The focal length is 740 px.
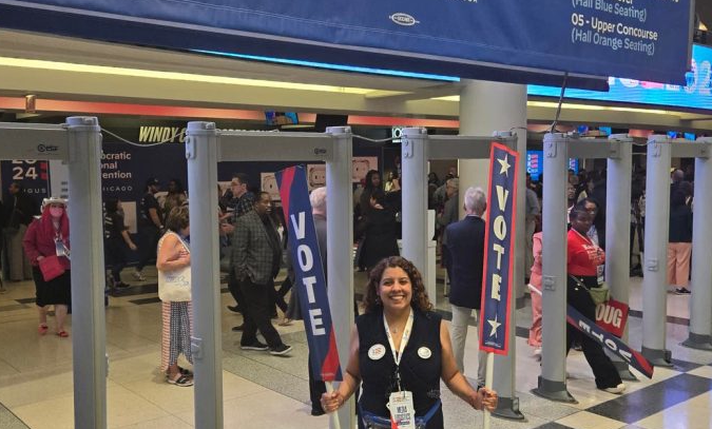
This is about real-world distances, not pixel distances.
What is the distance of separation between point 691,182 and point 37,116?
10434mm

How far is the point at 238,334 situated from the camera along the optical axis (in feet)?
25.3

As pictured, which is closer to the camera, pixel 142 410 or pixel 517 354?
pixel 142 410

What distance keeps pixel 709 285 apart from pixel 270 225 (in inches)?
168

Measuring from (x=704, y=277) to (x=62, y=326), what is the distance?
645 cm

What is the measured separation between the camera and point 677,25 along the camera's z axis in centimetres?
493

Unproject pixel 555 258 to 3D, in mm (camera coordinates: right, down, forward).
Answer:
(1488, 331, 5543)

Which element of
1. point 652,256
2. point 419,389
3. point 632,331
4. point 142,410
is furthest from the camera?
point 632,331

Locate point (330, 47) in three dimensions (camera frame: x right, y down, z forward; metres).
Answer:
(-0.11, -0.72, 3.20)

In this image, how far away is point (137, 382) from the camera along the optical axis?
6055 millimetres

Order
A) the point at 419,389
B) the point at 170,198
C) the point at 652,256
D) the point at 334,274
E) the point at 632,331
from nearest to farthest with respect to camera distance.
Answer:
the point at 419,389 < the point at 334,274 < the point at 652,256 < the point at 632,331 < the point at 170,198

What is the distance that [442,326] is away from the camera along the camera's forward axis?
3.11 meters

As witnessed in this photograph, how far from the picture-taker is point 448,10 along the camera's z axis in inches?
137

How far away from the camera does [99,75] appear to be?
8.69m

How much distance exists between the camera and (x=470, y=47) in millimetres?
3616

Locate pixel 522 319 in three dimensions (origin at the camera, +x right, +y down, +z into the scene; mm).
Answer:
(1905, 1206, 8473)

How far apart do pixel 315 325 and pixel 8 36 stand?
401cm

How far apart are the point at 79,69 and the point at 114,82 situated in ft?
1.60

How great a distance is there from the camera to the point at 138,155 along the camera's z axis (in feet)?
42.6

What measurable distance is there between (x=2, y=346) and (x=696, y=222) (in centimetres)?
686

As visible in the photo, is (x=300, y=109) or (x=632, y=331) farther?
(x=300, y=109)

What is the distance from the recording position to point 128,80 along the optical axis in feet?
29.3

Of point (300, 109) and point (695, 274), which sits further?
point (300, 109)
